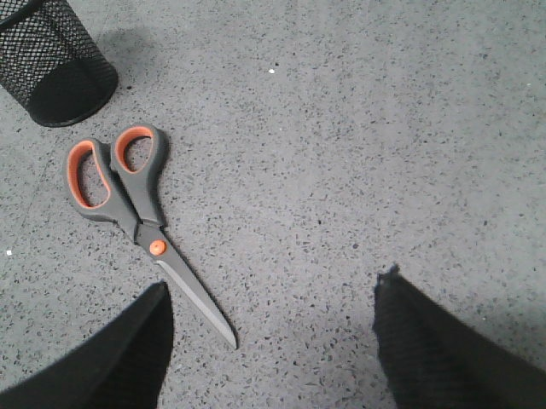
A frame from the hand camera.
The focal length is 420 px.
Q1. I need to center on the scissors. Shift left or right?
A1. left

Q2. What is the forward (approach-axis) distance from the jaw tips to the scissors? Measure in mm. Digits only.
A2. 172

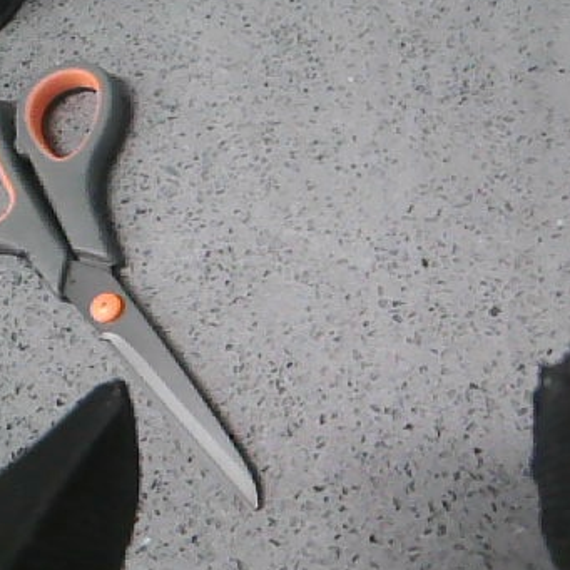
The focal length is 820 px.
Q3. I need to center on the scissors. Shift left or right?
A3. left

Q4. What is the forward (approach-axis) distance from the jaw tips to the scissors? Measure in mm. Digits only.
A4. 172

